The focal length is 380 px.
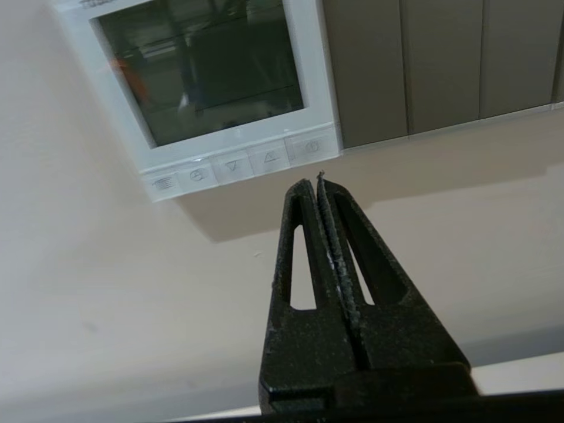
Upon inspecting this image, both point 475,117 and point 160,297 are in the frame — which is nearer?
point 475,117

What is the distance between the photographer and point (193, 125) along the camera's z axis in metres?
0.148

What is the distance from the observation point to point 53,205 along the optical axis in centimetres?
18.3

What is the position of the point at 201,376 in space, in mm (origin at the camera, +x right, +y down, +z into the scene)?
(-59, 121, 273)

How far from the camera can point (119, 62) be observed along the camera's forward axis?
0.132 meters

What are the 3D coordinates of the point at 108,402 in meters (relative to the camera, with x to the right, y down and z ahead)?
(-0.135, 0.149, 0.286)

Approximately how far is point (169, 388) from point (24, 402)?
115mm

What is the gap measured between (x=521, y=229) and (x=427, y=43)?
130 millimetres

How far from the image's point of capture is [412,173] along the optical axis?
189mm

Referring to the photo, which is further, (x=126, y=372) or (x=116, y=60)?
(x=126, y=372)

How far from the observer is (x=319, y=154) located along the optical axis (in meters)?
0.159

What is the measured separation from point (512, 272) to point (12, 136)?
27.9 cm

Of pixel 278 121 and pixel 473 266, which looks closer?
pixel 278 121

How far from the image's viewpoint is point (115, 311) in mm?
230

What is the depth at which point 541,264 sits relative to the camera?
0.232 m

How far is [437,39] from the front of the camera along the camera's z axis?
142 millimetres

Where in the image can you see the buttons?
(241, 164)

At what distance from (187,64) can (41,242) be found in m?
0.132
